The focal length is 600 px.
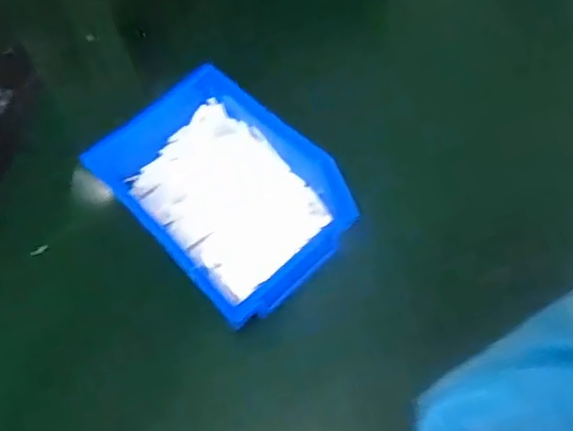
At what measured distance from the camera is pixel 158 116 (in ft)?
1.317

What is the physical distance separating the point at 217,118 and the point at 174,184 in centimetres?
5.6

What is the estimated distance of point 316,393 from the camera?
405 millimetres

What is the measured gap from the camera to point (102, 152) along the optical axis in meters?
0.379

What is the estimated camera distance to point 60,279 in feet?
1.471

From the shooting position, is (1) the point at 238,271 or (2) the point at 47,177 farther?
(2) the point at 47,177

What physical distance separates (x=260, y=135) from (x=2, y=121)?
0.218 m

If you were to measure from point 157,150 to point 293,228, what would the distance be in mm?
106

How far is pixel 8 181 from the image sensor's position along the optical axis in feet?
1.507

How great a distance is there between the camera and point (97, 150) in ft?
1.238

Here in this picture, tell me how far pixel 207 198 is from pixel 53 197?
145 millimetres

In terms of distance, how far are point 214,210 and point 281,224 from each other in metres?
0.045

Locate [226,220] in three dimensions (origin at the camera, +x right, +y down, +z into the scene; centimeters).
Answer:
(-3.9, 0.3, 39.2)

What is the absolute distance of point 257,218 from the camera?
0.393 metres

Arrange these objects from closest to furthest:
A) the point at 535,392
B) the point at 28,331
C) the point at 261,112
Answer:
the point at 535,392
the point at 261,112
the point at 28,331

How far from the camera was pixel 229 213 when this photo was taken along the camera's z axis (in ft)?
1.291

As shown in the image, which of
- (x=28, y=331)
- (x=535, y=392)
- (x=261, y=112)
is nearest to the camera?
(x=535, y=392)

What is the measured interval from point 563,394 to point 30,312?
13.83 inches

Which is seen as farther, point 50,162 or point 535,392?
point 50,162

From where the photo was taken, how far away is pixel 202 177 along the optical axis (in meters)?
0.402

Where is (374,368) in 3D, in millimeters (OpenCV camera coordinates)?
(60, 104, 409)

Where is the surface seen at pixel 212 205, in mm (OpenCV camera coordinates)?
(-48, -6, 396)
